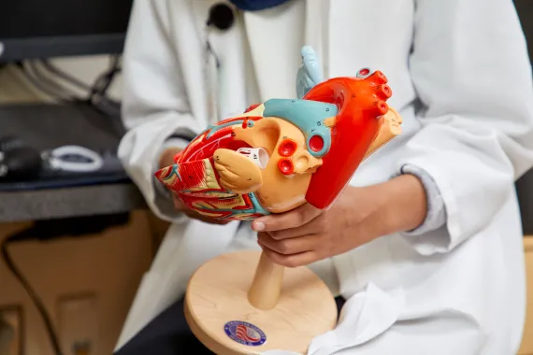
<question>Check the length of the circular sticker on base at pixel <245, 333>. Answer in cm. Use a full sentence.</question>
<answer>Measured end to end, the circular sticker on base at pixel <245, 333> is approximately 4.9 centimeters.</answer>
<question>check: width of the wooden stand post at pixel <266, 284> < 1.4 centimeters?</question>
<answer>No</answer>
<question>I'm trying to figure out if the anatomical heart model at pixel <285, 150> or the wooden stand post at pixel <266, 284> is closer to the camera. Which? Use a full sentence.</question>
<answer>Looking at the anatomical heart model at pixel <285, 150> and the wooden stand post at pixel <266, 284>, what sits nearer the lens is the anatomical heart model.</answer>
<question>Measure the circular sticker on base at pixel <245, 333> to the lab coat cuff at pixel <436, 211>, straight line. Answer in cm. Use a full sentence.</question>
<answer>The straight-line distance between the circular sticker on base at pixel <245, 333> and the lab coat cuff at pixel <436, 211> is 27.2 centimeters.</answer>
